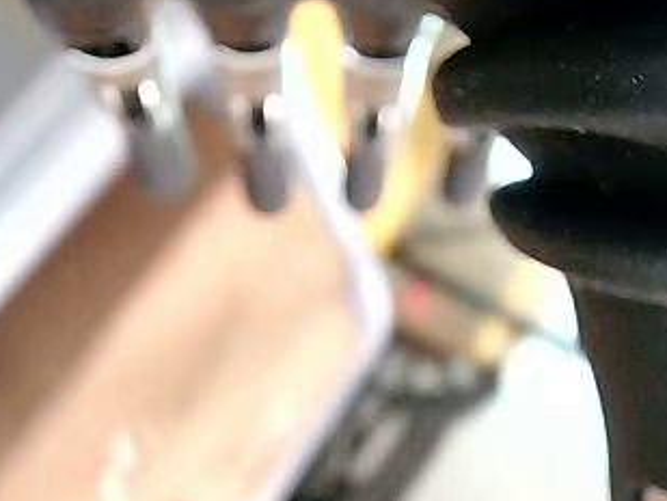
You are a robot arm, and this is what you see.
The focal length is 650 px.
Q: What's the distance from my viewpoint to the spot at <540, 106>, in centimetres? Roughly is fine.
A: Roughly 6 centimetres.
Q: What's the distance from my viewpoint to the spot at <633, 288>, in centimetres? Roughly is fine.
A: Roughly 6 centimetres.
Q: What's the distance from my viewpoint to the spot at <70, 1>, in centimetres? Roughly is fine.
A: Roughly 10 centimetres.
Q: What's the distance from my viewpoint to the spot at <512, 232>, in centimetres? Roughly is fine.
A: Roughly 7 centimetres.
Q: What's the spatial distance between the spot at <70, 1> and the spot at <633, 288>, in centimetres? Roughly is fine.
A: Estimated: 8 centimetres.
